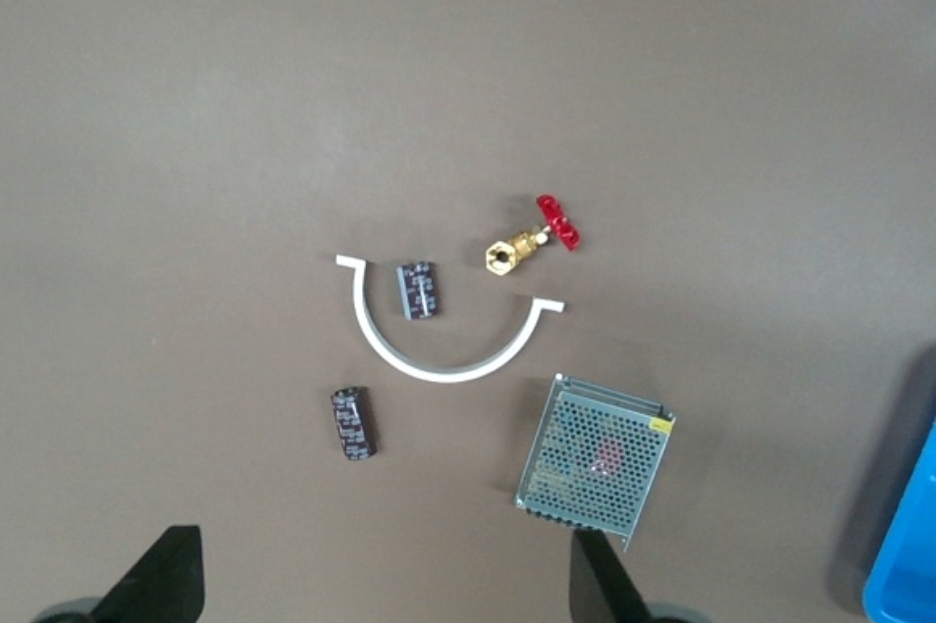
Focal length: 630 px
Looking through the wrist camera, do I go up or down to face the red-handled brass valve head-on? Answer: up
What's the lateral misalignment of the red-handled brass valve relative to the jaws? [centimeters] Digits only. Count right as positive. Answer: +7.8
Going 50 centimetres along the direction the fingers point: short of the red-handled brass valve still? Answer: No
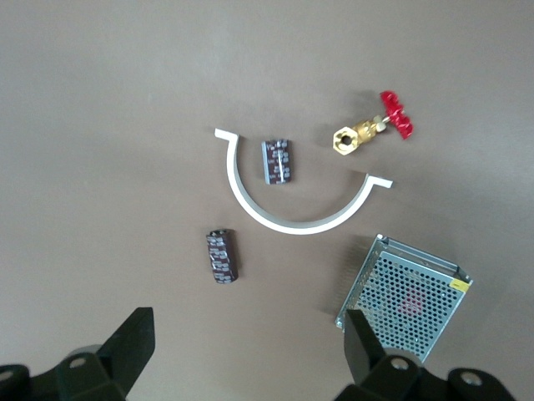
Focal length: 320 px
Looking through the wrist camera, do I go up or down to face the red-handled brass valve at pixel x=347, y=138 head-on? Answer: up
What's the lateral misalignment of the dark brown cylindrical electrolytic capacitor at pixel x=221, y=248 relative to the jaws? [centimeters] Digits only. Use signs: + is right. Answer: -4.7
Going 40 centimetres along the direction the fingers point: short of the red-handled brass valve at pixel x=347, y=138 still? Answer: No
